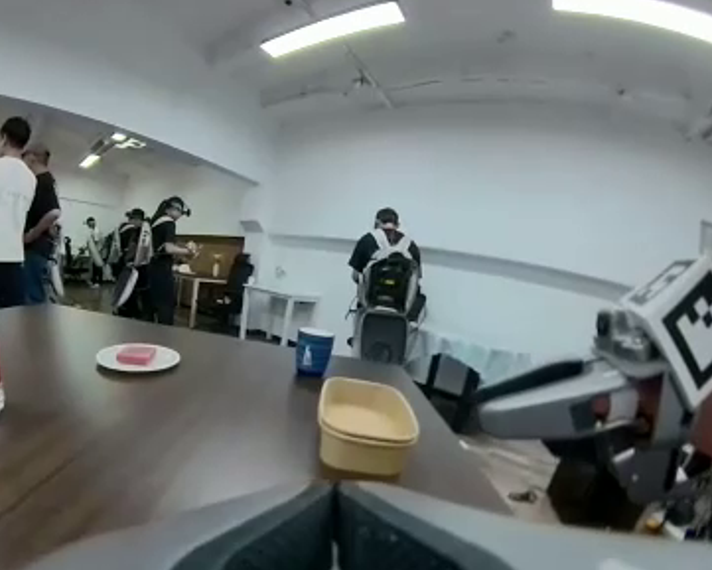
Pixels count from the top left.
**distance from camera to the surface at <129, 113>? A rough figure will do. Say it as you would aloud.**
Two hundred thirty-seven centimetres

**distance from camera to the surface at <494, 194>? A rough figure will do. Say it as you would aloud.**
Two hundred ninety-five centimetres

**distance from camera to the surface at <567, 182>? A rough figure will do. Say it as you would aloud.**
Two hundred sixty-three centimetres

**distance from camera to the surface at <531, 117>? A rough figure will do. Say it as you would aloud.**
Two hundred eighty-two centimetres

